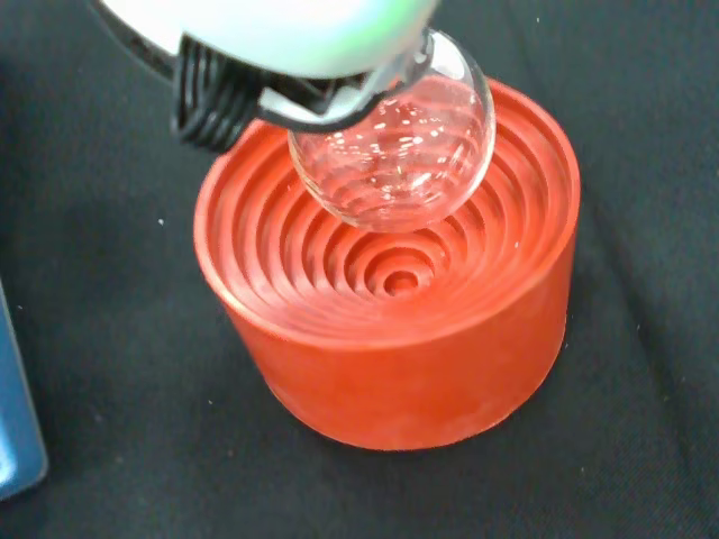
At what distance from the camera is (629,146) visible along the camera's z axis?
0.752 feet

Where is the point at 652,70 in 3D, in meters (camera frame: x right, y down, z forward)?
(0.104, -0.072, 0.248)

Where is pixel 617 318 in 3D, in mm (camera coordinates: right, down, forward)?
(71, 13, 193)

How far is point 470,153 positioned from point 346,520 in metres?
0.10

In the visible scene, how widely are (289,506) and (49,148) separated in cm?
17.6

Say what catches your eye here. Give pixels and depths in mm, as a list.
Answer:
- flask [393,152]: 150 mm
- red stand [393,326]: 153 mm

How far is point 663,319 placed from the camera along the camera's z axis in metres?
0.19

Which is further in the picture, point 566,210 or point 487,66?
point 487,66

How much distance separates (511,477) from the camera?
0.17 m

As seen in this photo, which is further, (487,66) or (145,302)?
(487,66)

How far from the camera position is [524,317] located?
0.15 metres

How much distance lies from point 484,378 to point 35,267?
160mm

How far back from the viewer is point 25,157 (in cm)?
26.8

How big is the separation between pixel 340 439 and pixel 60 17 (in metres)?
0.26

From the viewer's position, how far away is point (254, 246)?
6.76 inches

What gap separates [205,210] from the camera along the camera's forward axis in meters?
0.17

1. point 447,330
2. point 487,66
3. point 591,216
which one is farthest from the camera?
point 487,66

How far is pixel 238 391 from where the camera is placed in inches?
7.75
